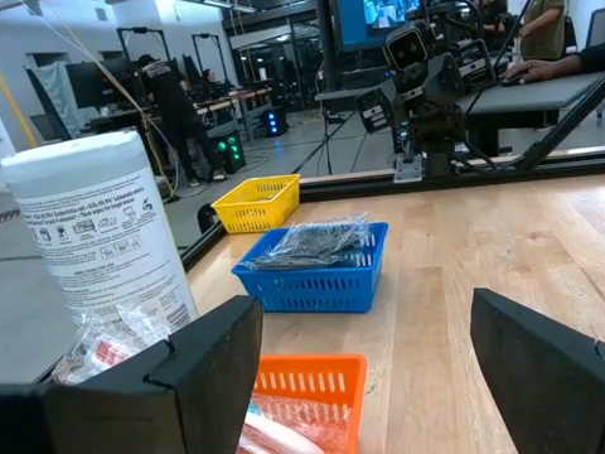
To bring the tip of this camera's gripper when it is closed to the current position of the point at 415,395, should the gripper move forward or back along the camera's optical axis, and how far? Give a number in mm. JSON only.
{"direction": "forward", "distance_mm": 194}

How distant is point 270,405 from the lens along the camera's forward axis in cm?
27.8

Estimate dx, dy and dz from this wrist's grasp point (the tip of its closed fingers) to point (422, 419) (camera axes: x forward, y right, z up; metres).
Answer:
(0.173, 0.069, -0.116)

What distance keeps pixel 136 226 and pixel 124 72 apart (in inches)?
156.92

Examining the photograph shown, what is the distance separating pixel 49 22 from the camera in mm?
4189

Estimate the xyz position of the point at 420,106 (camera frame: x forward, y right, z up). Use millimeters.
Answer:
(552, 162, 165)

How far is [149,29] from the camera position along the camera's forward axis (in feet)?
14.00

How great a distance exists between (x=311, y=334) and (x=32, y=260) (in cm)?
351.4

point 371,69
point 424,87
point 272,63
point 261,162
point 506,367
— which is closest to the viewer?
point 506,367

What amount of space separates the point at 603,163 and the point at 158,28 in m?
4.80

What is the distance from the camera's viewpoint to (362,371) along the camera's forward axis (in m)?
0.26

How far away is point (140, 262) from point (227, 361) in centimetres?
30.1

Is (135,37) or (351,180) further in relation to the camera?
(135,37)

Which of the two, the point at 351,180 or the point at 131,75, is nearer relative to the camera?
the point at 351,180

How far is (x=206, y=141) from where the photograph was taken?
3.67 meters

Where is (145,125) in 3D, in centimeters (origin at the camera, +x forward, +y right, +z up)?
(364.2, -136.0, 88.3)

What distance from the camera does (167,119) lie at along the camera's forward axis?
12.106ft

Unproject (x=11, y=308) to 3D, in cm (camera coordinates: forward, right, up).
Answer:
(245.9, -168.9, -47.5)

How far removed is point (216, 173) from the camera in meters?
3.76

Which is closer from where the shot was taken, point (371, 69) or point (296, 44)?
point (371, 69)

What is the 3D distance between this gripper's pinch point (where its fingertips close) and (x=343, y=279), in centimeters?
28.9

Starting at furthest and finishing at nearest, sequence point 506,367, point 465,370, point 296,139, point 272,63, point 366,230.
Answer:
point 272,63 > point 296,139 > point 366,230 > point 465,370 > point 506,367

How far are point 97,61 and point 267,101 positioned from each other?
69.23 inches

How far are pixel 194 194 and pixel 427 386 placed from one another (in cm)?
343.2

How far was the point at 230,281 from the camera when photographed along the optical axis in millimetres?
541

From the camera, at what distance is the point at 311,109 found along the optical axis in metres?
4.81

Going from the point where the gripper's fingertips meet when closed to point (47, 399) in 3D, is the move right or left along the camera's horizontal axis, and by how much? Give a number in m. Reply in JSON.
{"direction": "left", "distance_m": 0.040}
